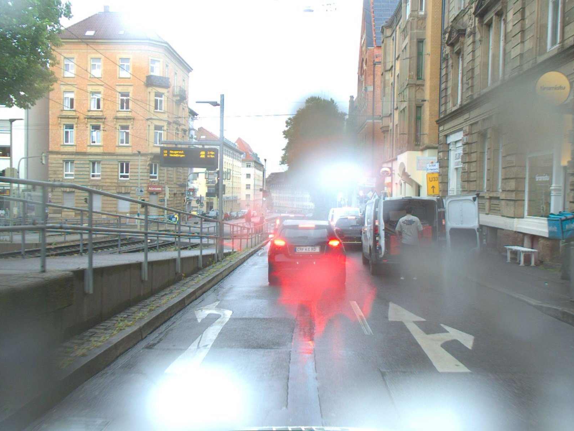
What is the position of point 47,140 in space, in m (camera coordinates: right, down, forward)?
(-29.38, -8.78, 70.49)

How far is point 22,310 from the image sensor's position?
4.96 m

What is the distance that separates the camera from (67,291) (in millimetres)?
5935

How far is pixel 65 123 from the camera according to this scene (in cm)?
6443

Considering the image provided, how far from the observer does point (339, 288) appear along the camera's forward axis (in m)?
12.6

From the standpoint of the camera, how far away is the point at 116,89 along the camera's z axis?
210 ft

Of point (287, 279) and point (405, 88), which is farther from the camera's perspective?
point (405, 88)

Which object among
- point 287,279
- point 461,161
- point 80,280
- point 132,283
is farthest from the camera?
point 461,161

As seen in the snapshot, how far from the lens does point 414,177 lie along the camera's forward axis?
32.3 metres

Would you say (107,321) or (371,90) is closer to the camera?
(107,321)

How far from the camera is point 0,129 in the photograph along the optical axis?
6502 centimetres

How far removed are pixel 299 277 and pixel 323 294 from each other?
616 mm

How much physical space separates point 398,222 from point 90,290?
11.2 m

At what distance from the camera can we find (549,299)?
9818mm

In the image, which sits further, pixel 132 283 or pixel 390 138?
pixel 390 138

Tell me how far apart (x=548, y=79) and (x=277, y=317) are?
869 centimetres

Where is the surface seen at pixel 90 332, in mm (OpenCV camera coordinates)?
(-2327, 1319, 6811)

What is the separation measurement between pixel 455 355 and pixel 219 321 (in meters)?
3.70

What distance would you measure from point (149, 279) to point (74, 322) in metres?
2.81

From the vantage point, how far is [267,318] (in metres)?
8.98

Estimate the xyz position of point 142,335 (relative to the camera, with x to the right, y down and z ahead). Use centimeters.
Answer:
(-178, 141, 713)

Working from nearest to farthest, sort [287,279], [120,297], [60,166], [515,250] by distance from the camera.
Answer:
[120,297], [287,279], [515,250], [60,166]

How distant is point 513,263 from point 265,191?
91.7ft
